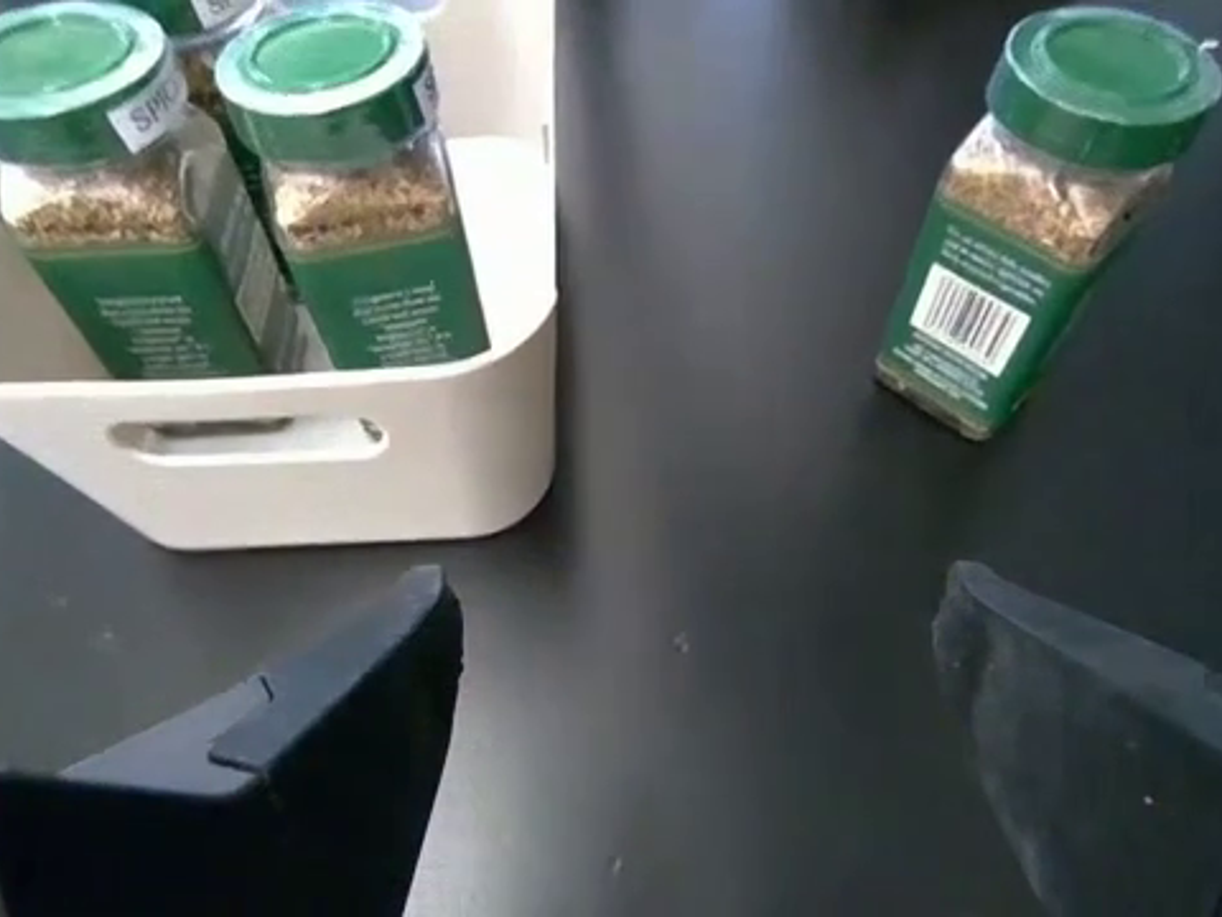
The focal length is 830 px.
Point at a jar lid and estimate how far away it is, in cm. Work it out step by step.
Location: (1108, 80)
Opposite edges: (1007, 47), (1200, 126)
Size in pixels = √((1200 - 1007)² + (126 - 47)²) = 209 px
Actual size ≈ 4.2 cm
Distance from the camera = focal length × actual size / size in pixels = 830 × 4.2 / 209 = 16.7 cm
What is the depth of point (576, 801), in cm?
19.8
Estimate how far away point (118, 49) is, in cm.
17.0
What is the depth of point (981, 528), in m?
0.24
